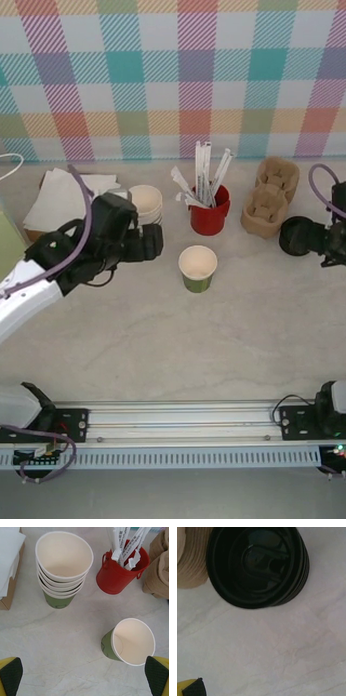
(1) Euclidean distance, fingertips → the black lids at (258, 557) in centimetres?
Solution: 12.6
